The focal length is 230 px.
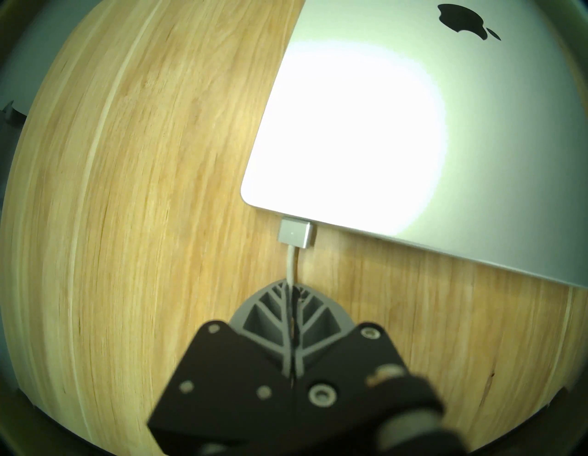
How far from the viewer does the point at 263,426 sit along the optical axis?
0.04 m

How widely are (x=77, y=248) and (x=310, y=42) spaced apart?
0.23 m

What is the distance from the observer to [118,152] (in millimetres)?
163

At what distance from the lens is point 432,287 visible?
0.11 metres

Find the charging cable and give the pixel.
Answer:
[291,263]

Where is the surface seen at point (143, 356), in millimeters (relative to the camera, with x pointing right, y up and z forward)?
(-101, -91, 133)

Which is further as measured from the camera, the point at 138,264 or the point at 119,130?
the point at 119,130

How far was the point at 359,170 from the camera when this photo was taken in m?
0.11

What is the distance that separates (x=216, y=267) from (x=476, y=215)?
0.14 m

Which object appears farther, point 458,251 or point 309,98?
point 309,98

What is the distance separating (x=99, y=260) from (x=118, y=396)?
0.11m

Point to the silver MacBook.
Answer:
(397, 143)

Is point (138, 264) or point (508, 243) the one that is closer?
point (508, 243)

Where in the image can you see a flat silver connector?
(295, 233)

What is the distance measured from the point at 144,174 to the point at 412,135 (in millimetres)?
174

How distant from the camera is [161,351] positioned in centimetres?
13.1

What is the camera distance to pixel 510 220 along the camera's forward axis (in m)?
0.09

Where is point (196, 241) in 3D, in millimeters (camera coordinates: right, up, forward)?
(-58, -12, 136)

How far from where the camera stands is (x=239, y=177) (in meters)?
0.14

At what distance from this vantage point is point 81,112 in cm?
18.9
